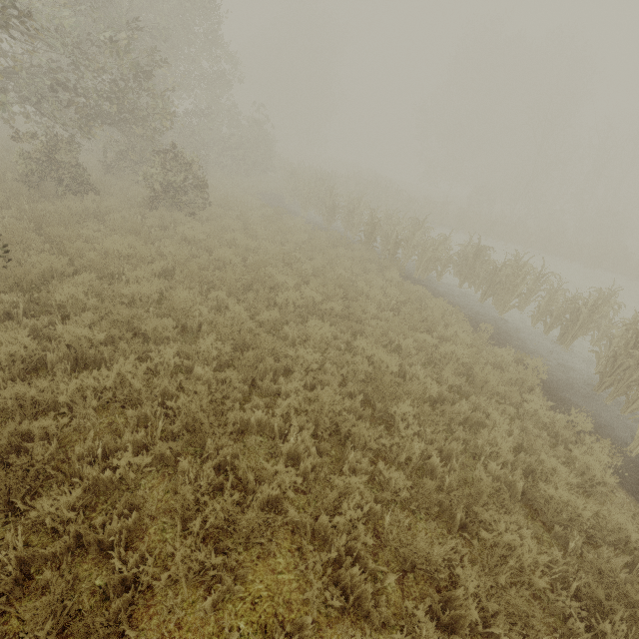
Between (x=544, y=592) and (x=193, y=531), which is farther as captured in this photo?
(x=544, y=592)

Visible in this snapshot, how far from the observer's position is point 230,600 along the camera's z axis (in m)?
2.98

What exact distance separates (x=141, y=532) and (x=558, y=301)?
38.2ft

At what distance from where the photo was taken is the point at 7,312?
5.48 meters

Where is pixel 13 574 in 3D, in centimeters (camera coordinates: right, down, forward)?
(-251, 210, 262)

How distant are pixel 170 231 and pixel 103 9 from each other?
34.0 feet

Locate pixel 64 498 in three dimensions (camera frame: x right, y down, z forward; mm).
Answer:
(-2444, 1717, 3061)

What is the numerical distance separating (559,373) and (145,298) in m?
9.99

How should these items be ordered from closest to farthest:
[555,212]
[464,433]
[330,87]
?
1. [464,433]
2. [555,212]
3. [330,87]

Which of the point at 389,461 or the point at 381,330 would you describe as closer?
the point at 389,461

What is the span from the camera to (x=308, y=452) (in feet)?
14.2

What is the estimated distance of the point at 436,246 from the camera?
11.9 meters

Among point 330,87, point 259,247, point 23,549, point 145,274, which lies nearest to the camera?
point 23,549

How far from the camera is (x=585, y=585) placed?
340cm

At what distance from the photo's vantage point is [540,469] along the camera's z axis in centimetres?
480

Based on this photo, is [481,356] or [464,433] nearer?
[464,433]

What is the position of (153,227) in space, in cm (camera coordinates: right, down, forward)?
(-533, -296, 1025)

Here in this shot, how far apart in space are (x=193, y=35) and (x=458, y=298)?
16912 millimetres

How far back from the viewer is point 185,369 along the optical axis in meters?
5.34

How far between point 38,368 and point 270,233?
8.50m

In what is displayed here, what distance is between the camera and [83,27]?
1157 centimetres

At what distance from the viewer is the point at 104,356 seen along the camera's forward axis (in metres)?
4.98
